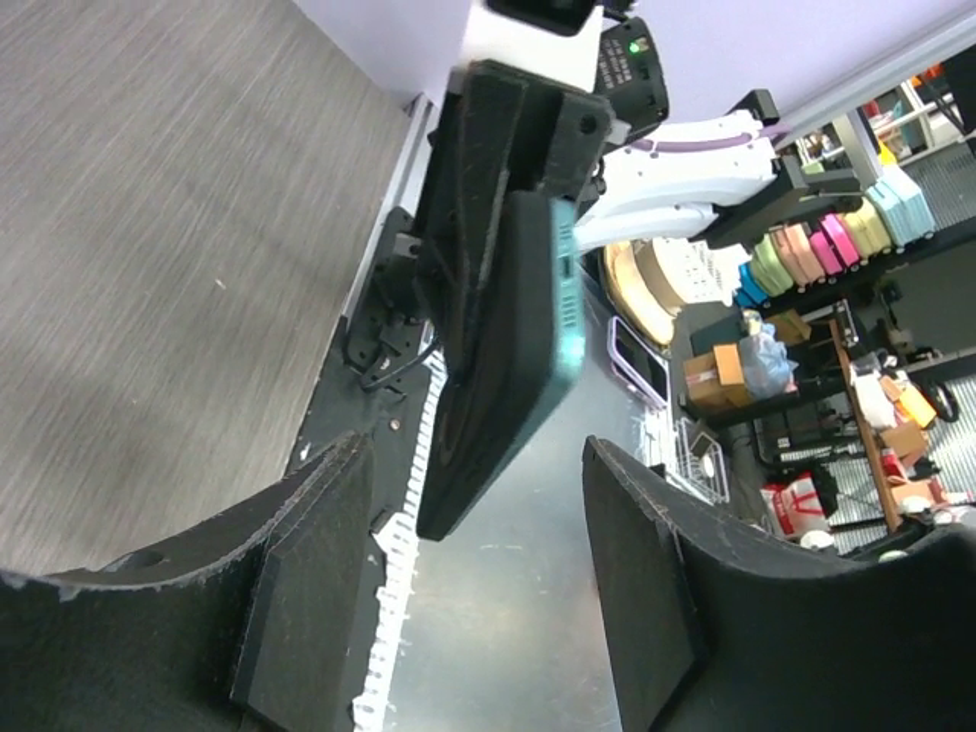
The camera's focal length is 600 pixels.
The depth of the case at (488, 353) is 18.1 cm.
The sideways correction needed to align the end effector with the case at (488, 353) is 0.3 cm right.
